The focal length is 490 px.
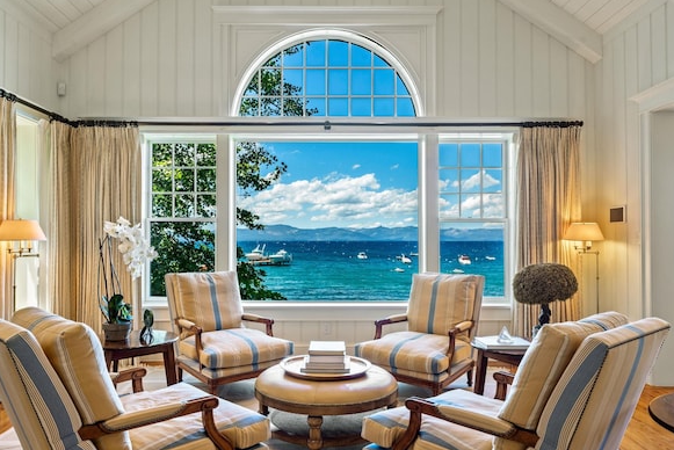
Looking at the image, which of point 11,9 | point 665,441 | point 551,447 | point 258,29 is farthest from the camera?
point 258,29

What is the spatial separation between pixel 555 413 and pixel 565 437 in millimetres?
87

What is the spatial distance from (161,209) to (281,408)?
10.5 feet

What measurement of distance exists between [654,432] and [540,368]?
7.35 ft

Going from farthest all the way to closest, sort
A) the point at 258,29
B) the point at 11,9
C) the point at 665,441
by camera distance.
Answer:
the point at 258,29
the point at 11,9
the point at 665,441

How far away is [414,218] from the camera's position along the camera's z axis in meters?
9.05

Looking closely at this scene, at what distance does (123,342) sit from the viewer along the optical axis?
3363mm

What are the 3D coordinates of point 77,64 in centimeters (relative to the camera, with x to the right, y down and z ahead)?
(-265, -163, 494)

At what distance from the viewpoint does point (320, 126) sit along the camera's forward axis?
4981mm

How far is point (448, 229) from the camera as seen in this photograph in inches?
230

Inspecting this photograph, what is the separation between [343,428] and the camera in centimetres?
316

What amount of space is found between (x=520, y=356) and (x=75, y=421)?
2.69 meters

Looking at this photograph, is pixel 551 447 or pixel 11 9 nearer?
pixel 551 447

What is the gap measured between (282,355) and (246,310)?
4.13 ft

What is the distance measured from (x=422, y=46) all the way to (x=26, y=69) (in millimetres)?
3786

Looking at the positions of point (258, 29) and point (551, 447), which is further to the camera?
point (258, 29)

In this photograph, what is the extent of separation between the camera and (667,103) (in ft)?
13.3

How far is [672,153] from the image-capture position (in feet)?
14.1

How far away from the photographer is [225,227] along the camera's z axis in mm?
4973

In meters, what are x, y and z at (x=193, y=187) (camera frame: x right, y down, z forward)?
(-1.55, -0.40, 5.22)

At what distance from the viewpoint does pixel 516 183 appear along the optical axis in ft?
16.4

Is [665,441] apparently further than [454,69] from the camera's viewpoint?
No

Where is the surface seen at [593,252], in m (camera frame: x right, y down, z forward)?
(2.59, 0.28, 5.00)
